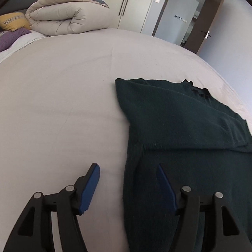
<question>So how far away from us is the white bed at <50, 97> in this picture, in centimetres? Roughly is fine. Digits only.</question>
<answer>17</answer>
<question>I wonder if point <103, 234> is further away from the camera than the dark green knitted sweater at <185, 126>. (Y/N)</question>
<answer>N.</answer>
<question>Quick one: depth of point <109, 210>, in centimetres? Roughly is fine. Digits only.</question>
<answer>10</answer>
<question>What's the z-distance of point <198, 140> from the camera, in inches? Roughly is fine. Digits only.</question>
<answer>7</answer>
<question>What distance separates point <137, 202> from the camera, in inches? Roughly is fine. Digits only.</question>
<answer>4</answer>
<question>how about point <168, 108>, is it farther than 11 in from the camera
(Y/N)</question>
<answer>N.</answer>
